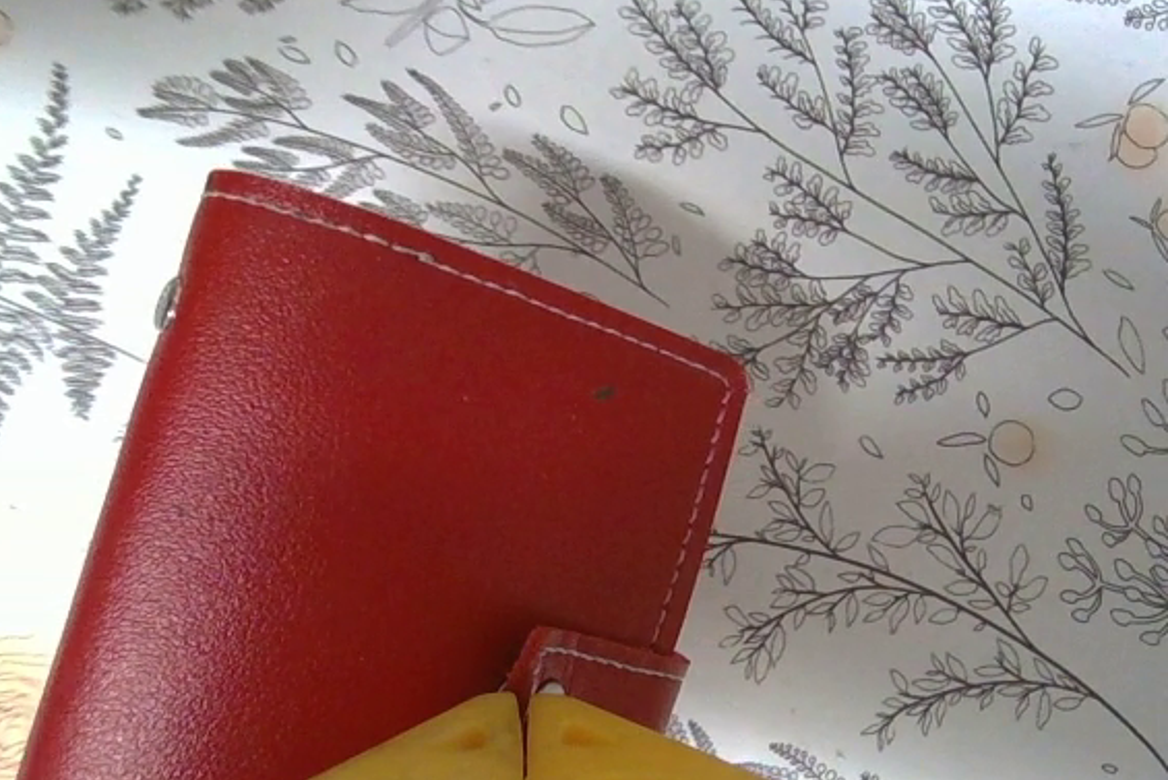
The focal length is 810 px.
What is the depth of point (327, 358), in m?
0.090
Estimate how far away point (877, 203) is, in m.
0.159
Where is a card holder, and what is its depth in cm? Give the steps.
Position in the image: (362, 532)
Endpoints: (94, 540), (666, 722)
Apparent size = √((666 − 94)² + (722 − 540)²) = 600 px
True size ≈ 7.2 cm
Depth = focal length × true size ÷ apparent size = 810 × 7.2 ÷ 600 = 9.7 cm
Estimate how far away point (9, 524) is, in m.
0.157
